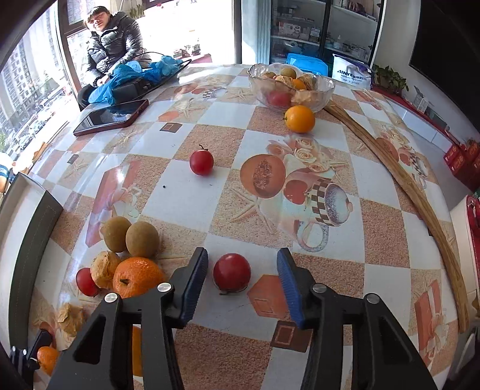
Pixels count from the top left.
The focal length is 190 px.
Hey, how wide's the small red tomato at (200,159)?
A. 11 millimetres
B. 22 millimetres
=> B. 22 millimetres
What's the camera's distance to the long wooden stick?
A. 44 millimetres
B. 83 millimetres
C. 160 millimetres
D. 306 millimetres
=> C. 160 millimetres
The small red tomato at (200,159) — depth?
A. 1450 millimetres
B. 683 millimetres
C. 152 millimetres
D. 322 millimetres
=> C. 152 millimetres
Which of these two is further from the camera: the red fruit at (232,272), the orange at (299,118)?
A. the red fruit
B. the orange
=> B. the orange
